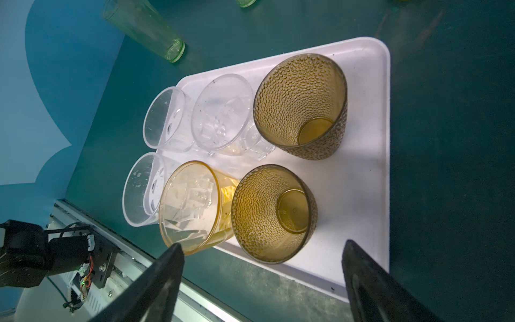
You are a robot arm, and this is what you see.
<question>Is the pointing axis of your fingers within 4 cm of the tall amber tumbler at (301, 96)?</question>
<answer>No</answer>
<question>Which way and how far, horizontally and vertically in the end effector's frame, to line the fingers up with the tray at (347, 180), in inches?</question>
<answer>3.9 in right; 1.1 in down</answer>
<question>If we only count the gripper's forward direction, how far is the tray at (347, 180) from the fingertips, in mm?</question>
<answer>106 mm</answer>
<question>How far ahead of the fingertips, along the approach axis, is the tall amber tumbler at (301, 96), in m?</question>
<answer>0.140 m</answer>
